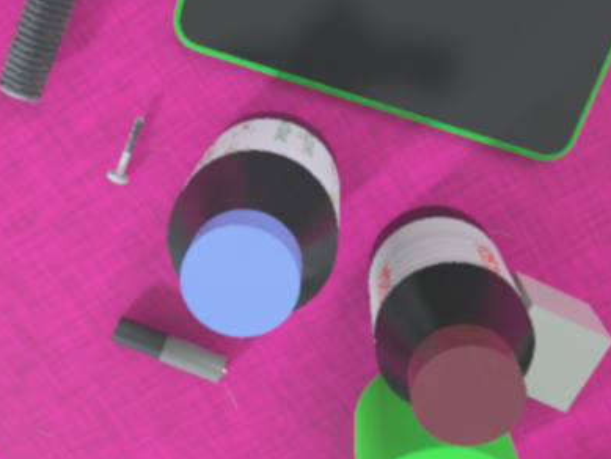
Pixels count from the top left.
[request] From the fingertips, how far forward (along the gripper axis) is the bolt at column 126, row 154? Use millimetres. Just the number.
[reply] 180
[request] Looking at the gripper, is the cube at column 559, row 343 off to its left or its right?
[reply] right
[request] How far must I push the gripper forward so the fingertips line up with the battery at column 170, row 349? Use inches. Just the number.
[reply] 6.8
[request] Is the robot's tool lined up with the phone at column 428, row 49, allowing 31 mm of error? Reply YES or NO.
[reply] NO
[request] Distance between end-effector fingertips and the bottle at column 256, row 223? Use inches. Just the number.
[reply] 3.5
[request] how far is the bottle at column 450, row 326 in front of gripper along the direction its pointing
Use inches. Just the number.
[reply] 3.9
